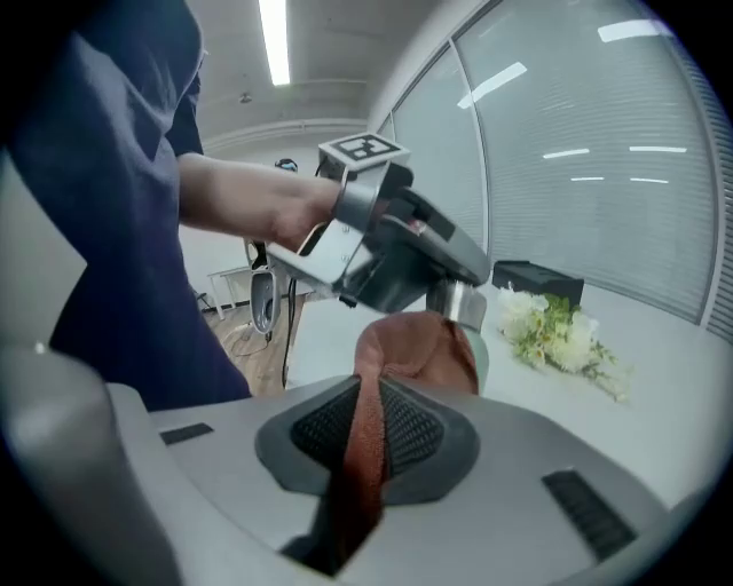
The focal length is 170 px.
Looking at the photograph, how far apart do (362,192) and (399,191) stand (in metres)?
0.037

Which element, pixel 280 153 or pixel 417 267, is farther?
pixel 280 153

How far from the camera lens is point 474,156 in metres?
0.801

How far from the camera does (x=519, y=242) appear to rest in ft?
2.325

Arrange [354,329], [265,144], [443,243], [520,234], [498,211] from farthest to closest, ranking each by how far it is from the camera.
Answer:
[265,144], [498,211], [520,234], [354,329], [443,243]

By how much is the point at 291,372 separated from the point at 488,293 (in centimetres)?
52.5

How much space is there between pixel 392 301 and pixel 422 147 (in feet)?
5.619

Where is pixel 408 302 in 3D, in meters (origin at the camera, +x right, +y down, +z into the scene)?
(0.037, 0.010, 0.167)

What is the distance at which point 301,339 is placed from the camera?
0.314 m

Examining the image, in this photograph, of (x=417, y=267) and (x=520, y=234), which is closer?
(x=417, y=267)

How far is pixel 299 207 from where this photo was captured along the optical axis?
12.0cm

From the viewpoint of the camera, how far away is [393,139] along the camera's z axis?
159.0 centimetres

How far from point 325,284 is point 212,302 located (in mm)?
3743

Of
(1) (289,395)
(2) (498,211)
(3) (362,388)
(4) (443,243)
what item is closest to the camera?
(1) (289,395)

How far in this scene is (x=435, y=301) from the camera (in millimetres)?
144

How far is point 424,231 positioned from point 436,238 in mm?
11

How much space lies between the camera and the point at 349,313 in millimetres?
412

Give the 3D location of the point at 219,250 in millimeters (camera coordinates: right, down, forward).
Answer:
(-2464, -695, 2266)

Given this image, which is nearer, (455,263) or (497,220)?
(455,263)

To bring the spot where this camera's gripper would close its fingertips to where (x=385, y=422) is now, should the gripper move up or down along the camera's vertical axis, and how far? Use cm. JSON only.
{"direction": "down", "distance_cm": 2.8}

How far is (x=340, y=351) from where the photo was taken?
0.272m

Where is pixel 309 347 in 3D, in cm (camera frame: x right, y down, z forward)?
(-10.6, 9.6, 28.8)

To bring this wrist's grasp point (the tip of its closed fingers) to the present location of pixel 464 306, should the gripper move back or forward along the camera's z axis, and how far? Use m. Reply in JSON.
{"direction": "forward", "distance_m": 0.020}

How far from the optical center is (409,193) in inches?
4.98

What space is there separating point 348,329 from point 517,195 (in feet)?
3.319

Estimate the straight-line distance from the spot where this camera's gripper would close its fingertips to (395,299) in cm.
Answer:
8.1

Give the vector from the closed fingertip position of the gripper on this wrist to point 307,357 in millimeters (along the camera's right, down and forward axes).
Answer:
(-94, 52, 154)
